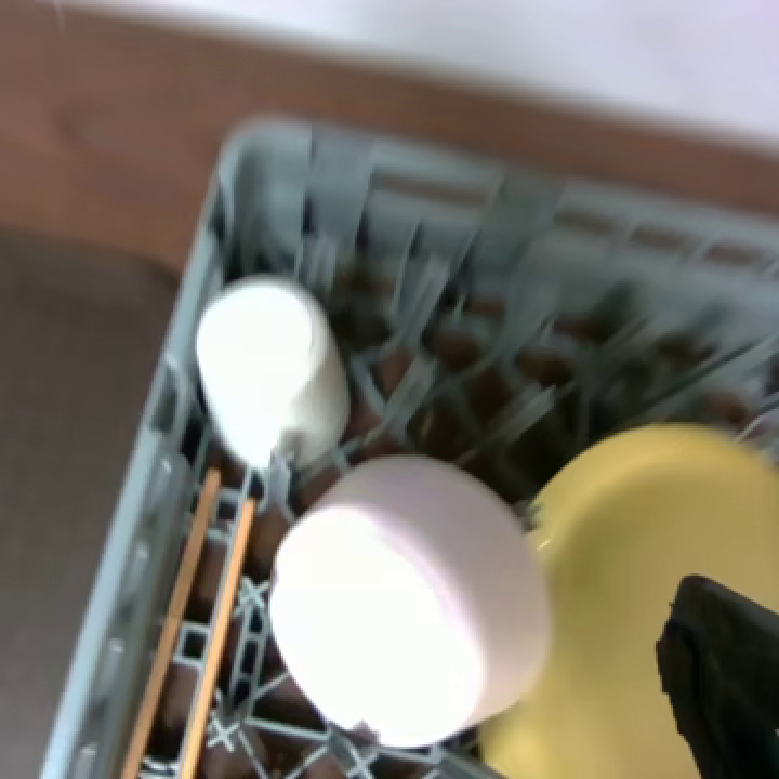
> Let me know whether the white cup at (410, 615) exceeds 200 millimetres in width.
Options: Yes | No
No
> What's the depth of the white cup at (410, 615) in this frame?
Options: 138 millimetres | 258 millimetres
258 millimetres
